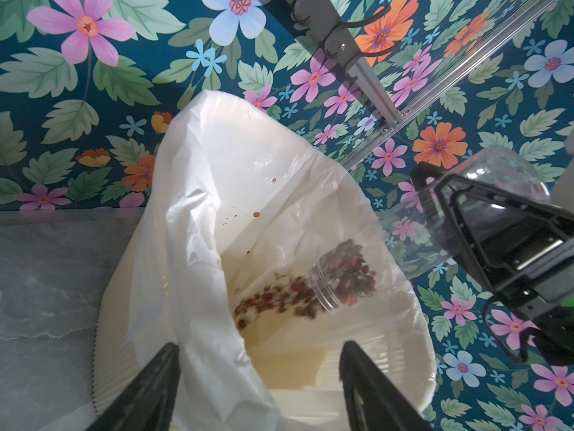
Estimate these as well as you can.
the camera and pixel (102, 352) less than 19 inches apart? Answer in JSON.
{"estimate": true}
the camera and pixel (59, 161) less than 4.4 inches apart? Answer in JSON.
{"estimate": false}
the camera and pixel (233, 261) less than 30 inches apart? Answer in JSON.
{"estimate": true}
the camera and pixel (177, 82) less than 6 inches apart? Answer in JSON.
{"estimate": false}
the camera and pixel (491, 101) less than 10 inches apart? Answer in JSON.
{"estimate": false}
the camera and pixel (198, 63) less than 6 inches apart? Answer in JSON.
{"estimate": false}
